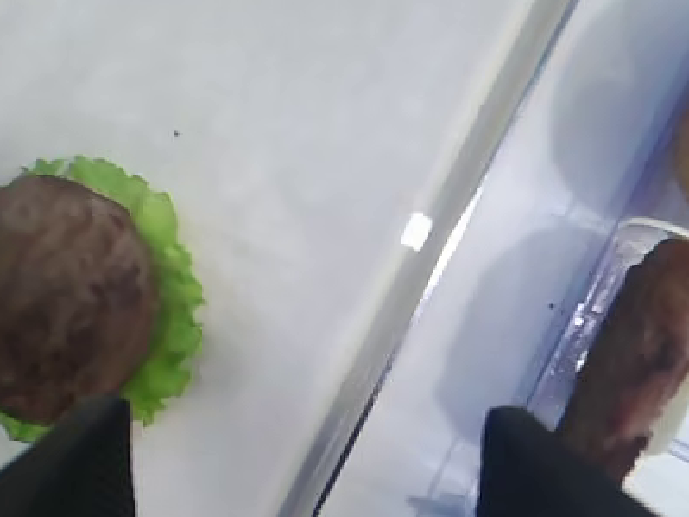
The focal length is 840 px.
If I'm looking through this camera, how far away is the spare patty @ <641, 353>? Answer in a sentence.
Answer: From where the picture was taken, the spare patty @ <641, 353> is about 249 mm away.
In terms of distance from the camera, does the spot at pixel <277, 194> exceed the spot at pixel <130, 510>?
Answer: Yes.
Between the spot at pixel <277, 194> and the spare patty @ <641, 353>, how far is it? Answer in a sentence.
Answer: Measured in 3D, the distance from the spare patty @ <641, 353> to the spot at pixel <277, 194> is 164 mm.
What's the length of the vector from the spot at pixel <385, 386> to the spot at pixel <232, 478>? Answer in a sentence.
Answer: The estimated distance from the spot at pixel <232, 478> to the spot at pixel <385, 386> is 74 mm.
From the spot at pixel <130, 510>, how far is the spot at pixel <555, 132>? Answer in a sentence.
Answer: Measured point to point, the spot at pixel <130, 510> and the spot at pixel <555, 132> are 269 mm apart.
What's the straight distance from the spot at pixel <327, 495> over to the spot at pixel <161, 265>? Answer in a sentence.
Answer: The direct distance between the spot at pixel <327, 495> and the spot at pixel <161, 265> works out to 115 mm.
Say the depth of the spot at pixel <232, 478>. Answer in a sentence.
Answer: From where the picture was taken, the spot at pixel <232, 478> is about 346 mm away.
